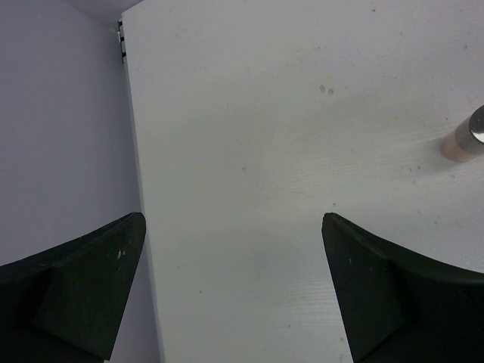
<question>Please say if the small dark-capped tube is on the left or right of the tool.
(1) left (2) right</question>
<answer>2</answer>
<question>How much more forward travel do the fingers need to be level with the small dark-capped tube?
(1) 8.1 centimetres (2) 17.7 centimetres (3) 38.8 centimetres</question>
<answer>1</answer>
